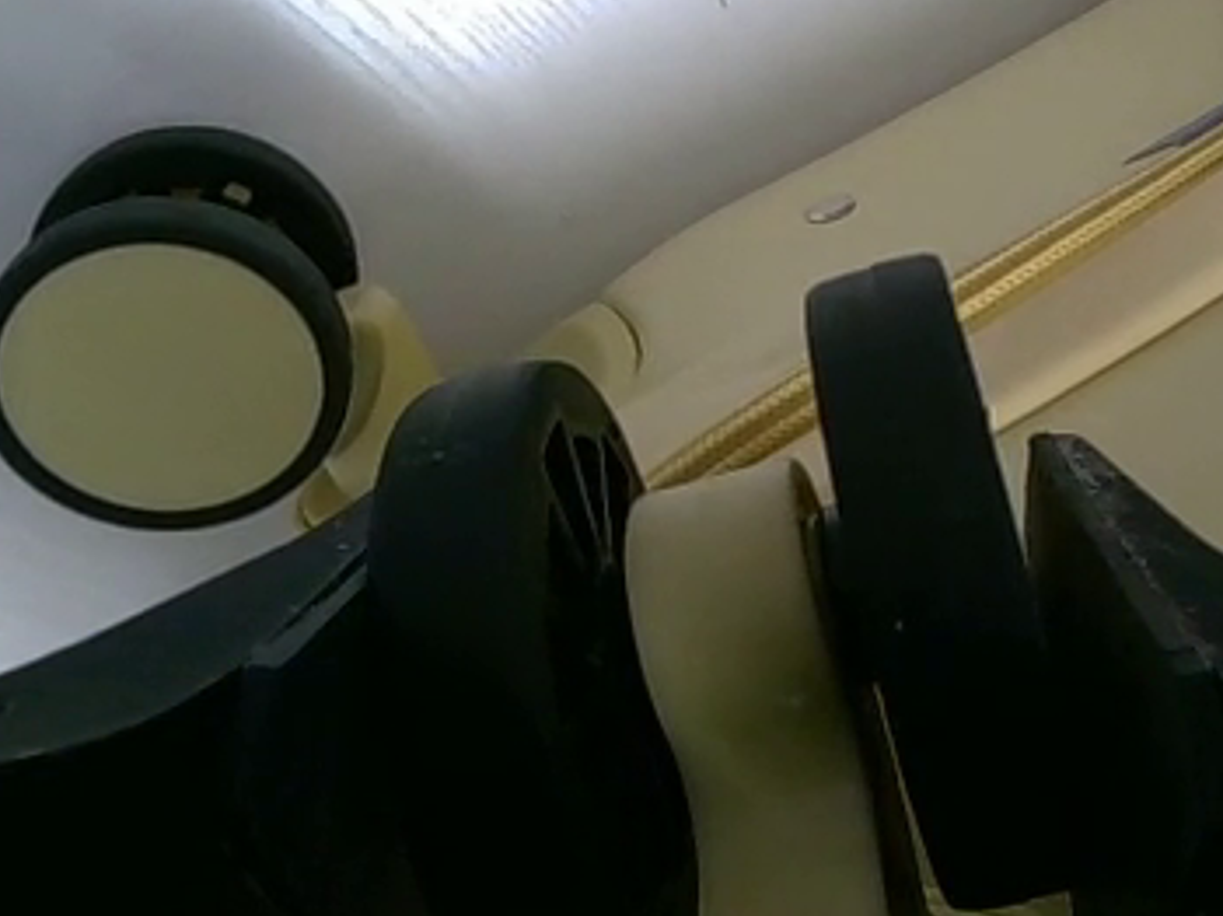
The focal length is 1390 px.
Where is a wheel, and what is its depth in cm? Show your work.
Pixel: (550, 833)
Endpoints: (397, 706), (636, 670)
Size in pixels = sqrt((636 - 397)^2 + (706 - 670)^2) = 242 px
Actual size ≈ 1.9 cm
Depth = focal length * actual size / size in pixels = 1390 * 1.9 / 242 = 10.9 cm
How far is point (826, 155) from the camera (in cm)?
29.6
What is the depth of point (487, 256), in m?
0.288
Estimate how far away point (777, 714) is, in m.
0.108
